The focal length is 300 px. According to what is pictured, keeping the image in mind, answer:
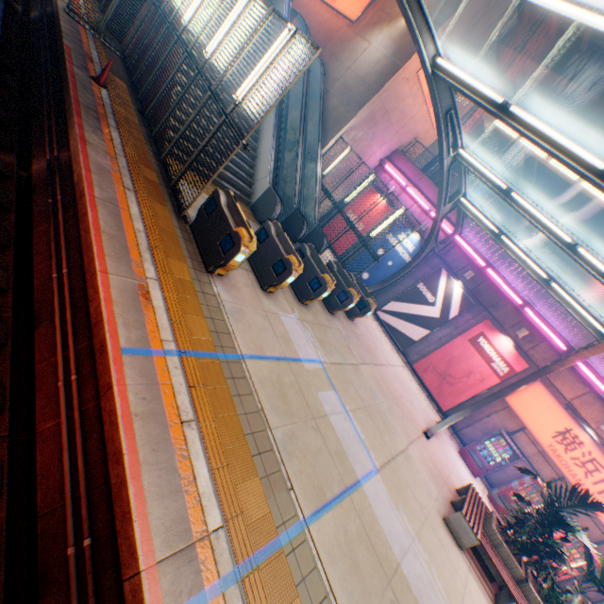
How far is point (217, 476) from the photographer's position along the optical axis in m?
4.14

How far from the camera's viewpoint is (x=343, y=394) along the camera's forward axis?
338 inches

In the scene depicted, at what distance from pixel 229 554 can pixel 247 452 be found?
4.33 feet

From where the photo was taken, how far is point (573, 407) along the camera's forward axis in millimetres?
12430

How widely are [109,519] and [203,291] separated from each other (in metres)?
4.18

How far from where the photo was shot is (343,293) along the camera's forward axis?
11906mm

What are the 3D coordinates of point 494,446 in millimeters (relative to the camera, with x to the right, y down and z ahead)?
(8511, 6420, 13383)

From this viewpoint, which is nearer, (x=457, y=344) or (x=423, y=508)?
(x=423, y=508)

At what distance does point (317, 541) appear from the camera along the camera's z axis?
185 inches

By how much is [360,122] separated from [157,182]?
12.9 meters

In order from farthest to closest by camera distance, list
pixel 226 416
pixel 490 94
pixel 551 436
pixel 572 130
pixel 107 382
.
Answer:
pixel 572 130, pixel 551 436, pixel 490 94, pixel 226 416, pixel 107 382

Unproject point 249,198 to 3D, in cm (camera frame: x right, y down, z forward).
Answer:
(-222, -437, 1277)

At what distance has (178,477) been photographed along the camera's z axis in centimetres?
377

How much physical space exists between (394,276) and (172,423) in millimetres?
14107

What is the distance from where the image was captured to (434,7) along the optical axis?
14758mm

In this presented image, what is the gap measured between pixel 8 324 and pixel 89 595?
374 centimetres

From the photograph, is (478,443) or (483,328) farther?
(483,328)

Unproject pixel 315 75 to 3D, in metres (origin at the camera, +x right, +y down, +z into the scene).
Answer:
(0.80, -13.24, 17.69)

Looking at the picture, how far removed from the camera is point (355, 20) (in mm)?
17219

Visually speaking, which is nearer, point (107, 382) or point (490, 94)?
point (107, 382)

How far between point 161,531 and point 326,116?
1943cm

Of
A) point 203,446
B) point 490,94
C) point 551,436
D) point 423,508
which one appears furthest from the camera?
point 551,436

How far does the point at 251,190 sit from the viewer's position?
12734mm
